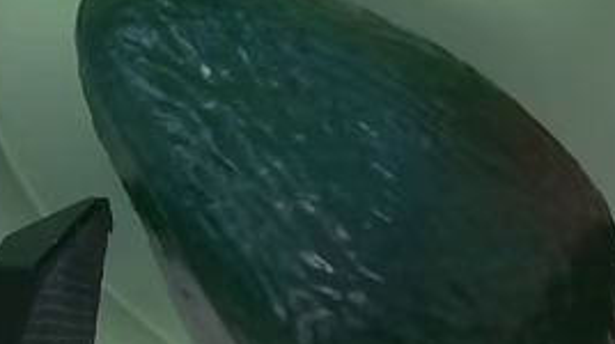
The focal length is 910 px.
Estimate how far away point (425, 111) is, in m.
0.112
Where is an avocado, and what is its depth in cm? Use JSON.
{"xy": [349, 299], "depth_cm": 10.3}
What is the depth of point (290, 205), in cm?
10.6
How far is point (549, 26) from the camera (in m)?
0.158
